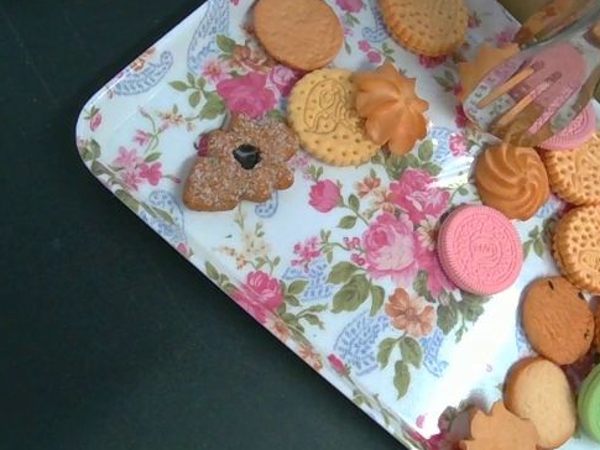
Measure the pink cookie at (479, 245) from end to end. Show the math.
Real span ≈ 4.3 cm
Edges: (479, 205), (479, 293)
Apparent span = 293 - 205 = 88 px
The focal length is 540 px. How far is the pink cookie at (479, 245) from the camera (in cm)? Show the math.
Depth = focal length * real span / apparent span = 540 * 4.3 / 88 = 26.4 cm
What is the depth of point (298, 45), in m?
0.250
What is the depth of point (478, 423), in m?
0.233
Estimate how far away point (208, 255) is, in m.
0.224
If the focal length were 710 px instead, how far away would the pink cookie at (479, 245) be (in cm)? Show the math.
Depth = focal length * real span / apparent span = 710 * 4.3 / 88 = 34.7 cm
